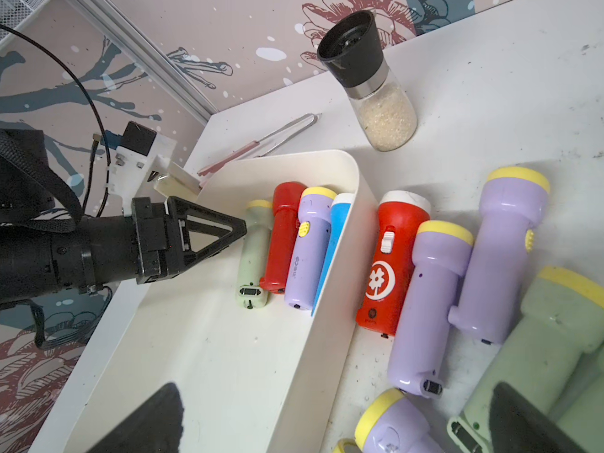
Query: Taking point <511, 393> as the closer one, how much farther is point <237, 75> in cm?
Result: roughly 61.1 cm
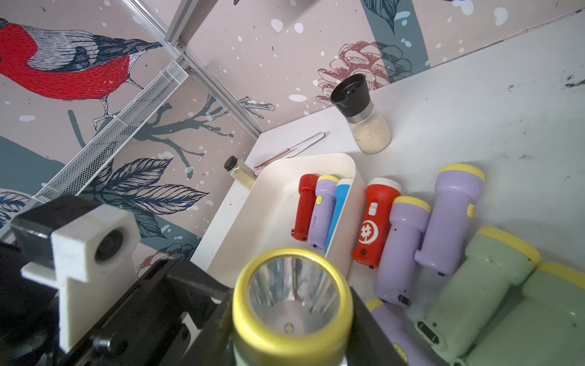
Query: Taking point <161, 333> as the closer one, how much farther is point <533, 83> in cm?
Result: roughly 12.0 cm
